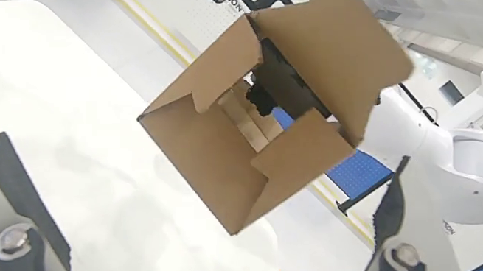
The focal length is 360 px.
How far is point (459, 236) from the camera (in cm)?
339.1
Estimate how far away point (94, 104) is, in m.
0.496
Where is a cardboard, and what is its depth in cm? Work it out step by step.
Position in the image: (236, 156)
Edges: (225, 30), (335, 165)
Size in the image = √((335 − 225)² + (165 − 30)²) = 174 px
Real size ≈ 7.9 cm
Distance from the camera = focal length × real size ÷ size in the image = 360 × 7.9 ÷ 174 = 16.3 cm
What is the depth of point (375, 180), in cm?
338.9
